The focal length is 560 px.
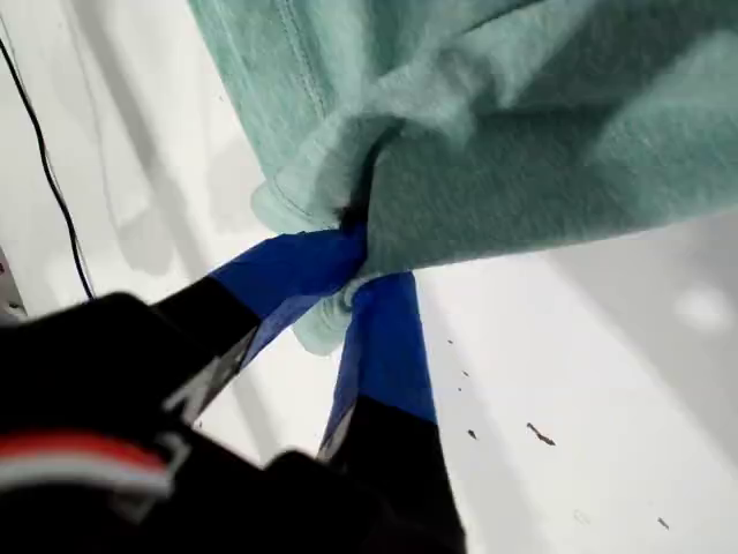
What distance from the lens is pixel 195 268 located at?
0.356 m

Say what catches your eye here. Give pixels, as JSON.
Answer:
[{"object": "white tabletop", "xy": [600, 381]}]
